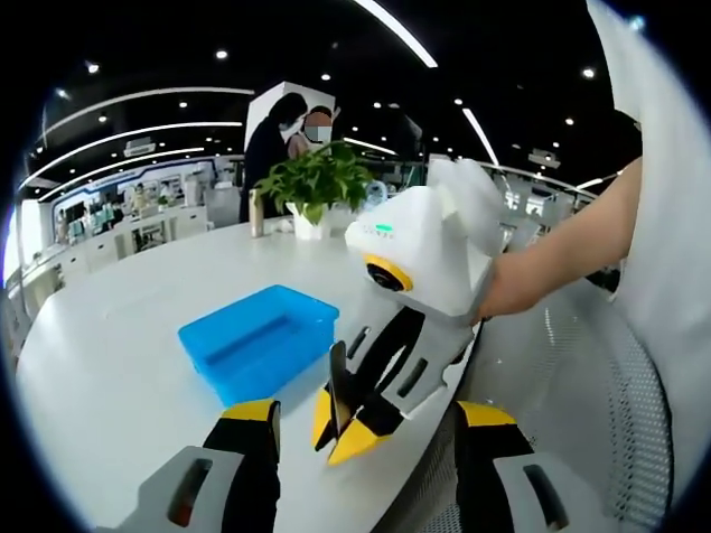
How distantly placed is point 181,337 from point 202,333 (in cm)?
3.3

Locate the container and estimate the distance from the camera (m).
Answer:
(261, 339), 0.292 m

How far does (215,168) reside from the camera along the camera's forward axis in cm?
413.7

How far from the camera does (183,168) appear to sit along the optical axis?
3668 mm

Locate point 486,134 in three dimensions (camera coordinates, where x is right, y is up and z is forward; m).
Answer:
(2.483, 2.662, 3.582)

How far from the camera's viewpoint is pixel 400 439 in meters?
0.169

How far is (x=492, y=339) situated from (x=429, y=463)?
22.3 cm

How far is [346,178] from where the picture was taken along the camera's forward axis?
699 millimetres

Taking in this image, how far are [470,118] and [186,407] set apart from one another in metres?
4.685

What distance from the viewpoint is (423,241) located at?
9.9 cm

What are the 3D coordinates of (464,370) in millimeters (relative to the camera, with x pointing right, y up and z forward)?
(138, -130, 257)

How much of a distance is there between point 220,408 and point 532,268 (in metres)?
0.315

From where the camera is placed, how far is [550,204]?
3.718m

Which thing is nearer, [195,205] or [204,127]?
[195,205]

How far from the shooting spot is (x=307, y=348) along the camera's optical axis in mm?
249

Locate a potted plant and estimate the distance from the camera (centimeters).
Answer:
(317, 183), 67.6 centimeters

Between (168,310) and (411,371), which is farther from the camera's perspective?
(168,310)

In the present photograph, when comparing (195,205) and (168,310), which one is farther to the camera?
(195,205)

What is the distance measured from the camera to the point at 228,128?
3.809 meters
